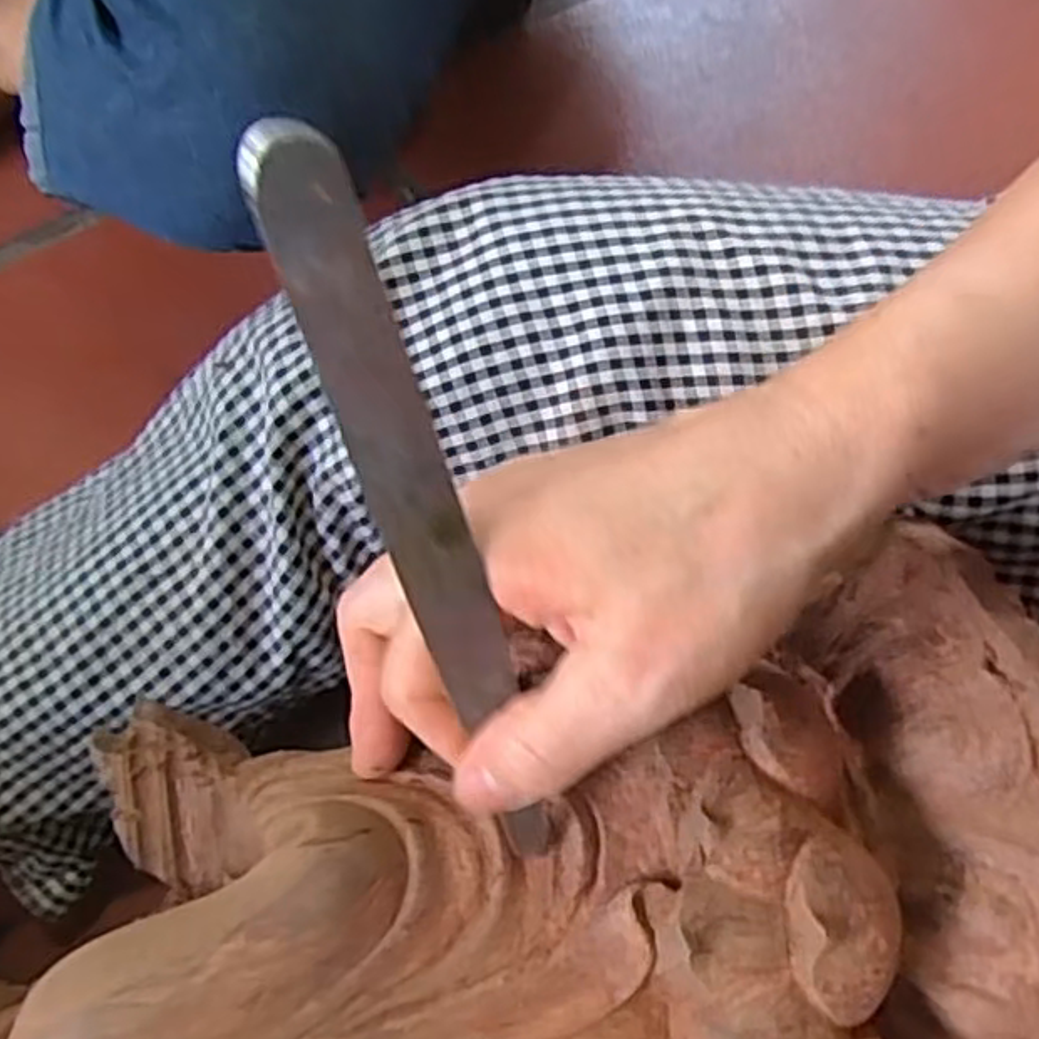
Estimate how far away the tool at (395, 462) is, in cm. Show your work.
Opposite edges: (269, 117), (502, 705)
Actual span across the line of sight ≈ 13.5 cm
Span in the image = √((502 − 269)² + (705 − 117)²) = 632 px
Focal length ≈ 1000 px
Depth = focal length × actual span / span in the image = 1000 × 13.5 / 632 = 21.4 cm
